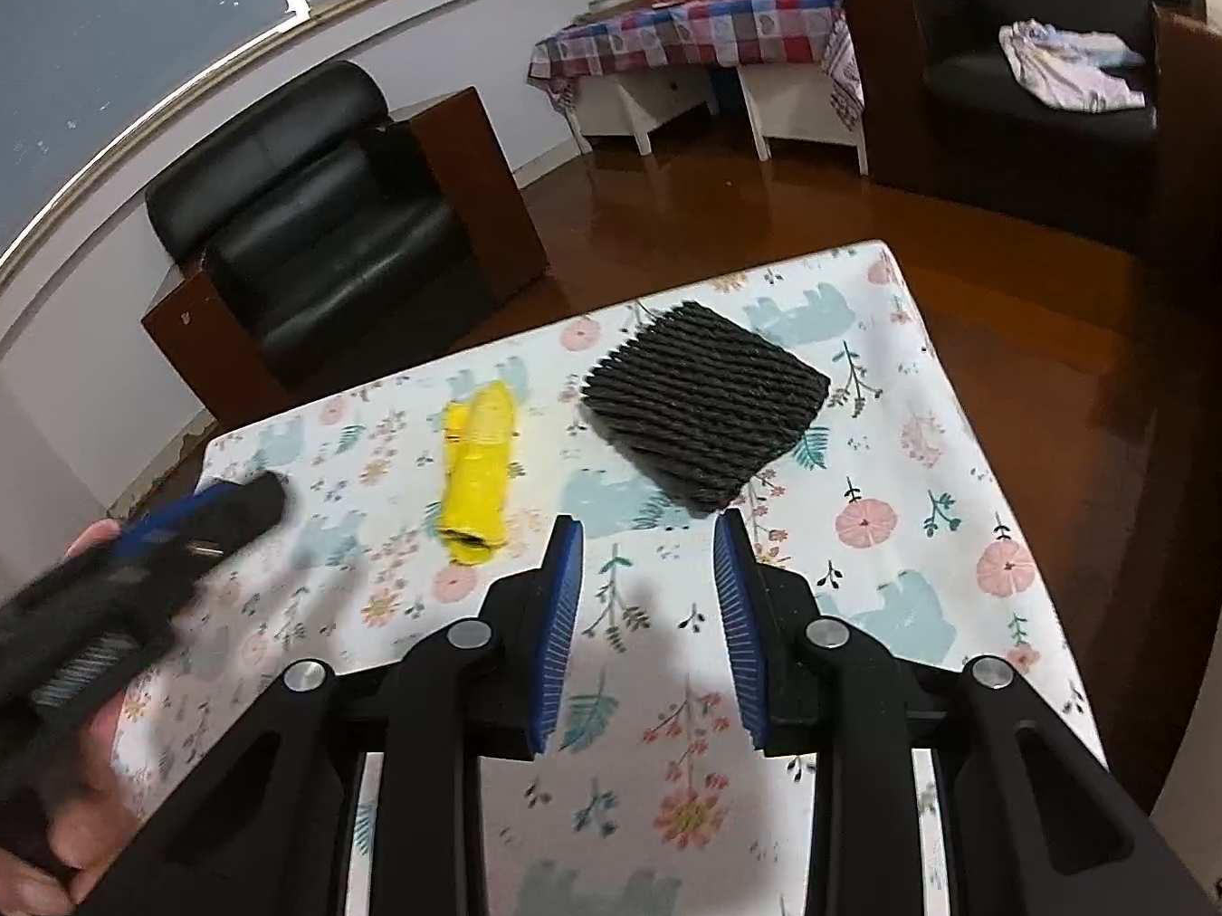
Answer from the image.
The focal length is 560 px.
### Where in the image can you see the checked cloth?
[699, 30]

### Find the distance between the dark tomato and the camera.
I can't spot any dark tomato.

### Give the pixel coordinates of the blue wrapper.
I don't see any blue wrapper in this image.

